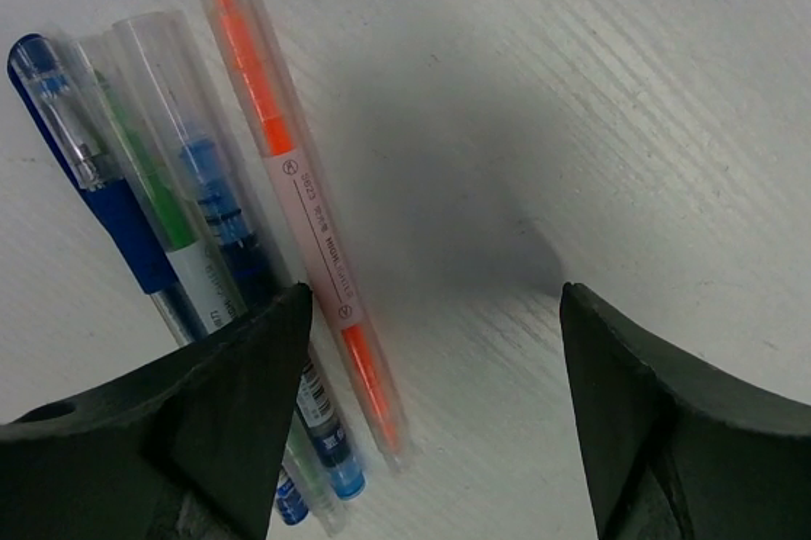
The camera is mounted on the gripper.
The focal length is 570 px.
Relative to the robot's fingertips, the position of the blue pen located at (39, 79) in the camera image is higher.
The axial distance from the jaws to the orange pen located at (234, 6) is 0.042 metres.
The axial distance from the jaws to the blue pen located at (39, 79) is 0.028 metres.
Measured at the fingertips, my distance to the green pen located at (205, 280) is 0.061 metres.
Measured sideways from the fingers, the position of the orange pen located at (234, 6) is 0.047 metres to the left.
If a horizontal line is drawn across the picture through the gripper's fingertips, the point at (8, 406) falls below it.
